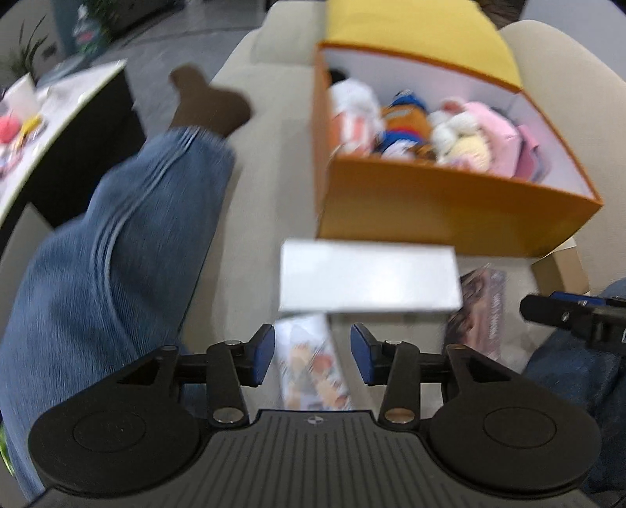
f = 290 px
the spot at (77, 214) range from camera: 55 cm
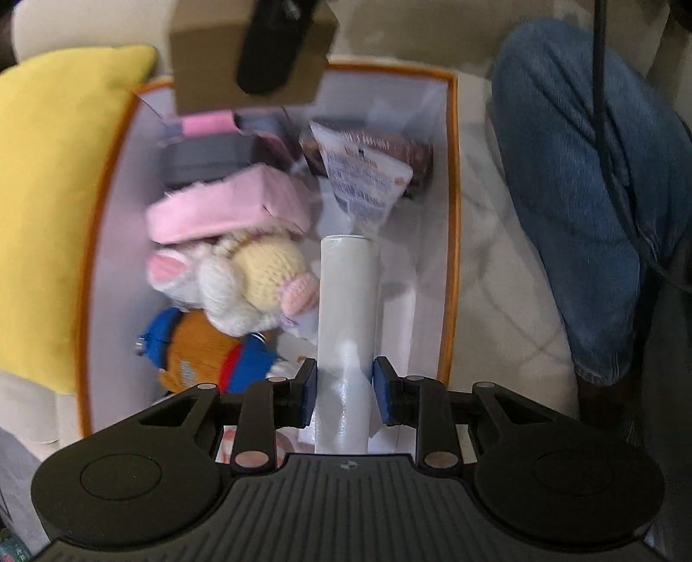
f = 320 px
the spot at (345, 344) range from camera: 14 cm
